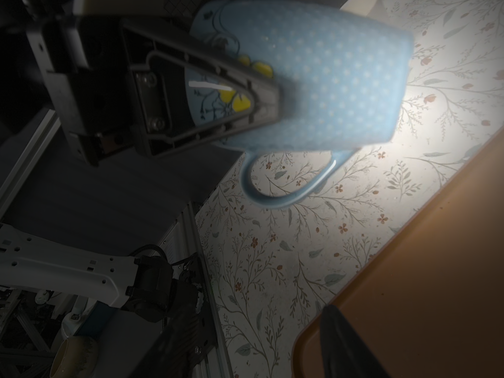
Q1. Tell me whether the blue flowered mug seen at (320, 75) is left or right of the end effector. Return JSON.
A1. {"value": "right"}

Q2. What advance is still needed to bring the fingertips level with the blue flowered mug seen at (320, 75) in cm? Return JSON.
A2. {"value_cm": 5.7}

